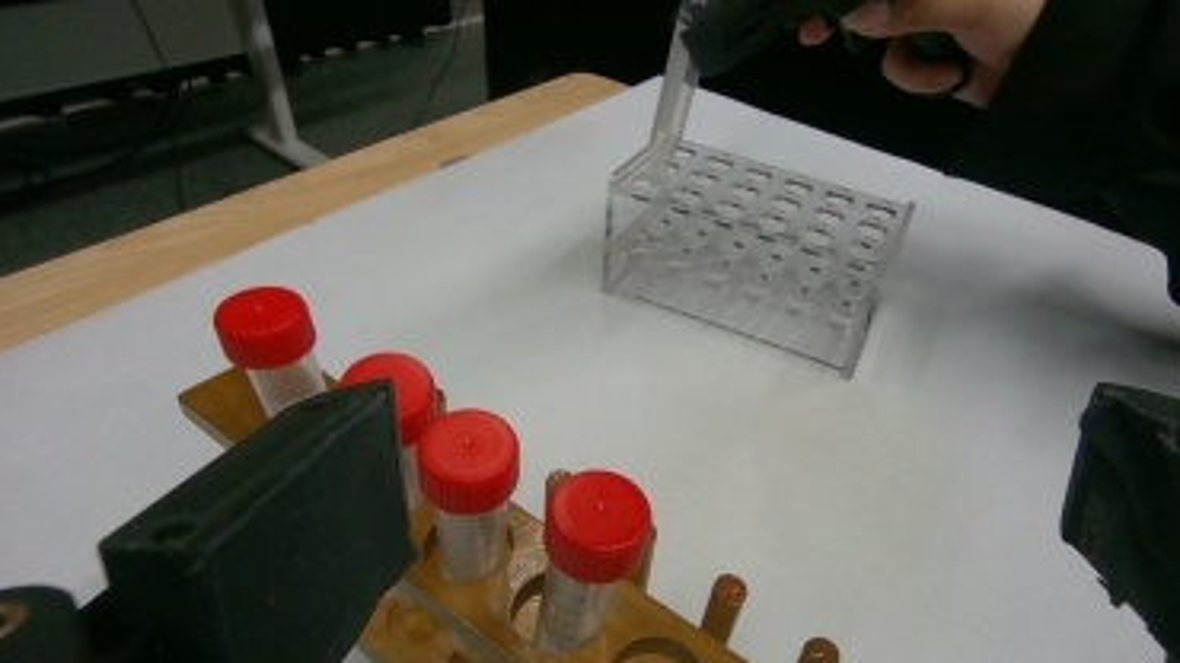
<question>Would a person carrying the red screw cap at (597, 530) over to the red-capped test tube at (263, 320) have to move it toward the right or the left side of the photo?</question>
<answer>Left.</answer>
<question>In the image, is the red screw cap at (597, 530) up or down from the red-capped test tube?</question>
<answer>Down.</answer>
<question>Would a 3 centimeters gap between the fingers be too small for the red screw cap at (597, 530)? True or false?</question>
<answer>False.</answer>
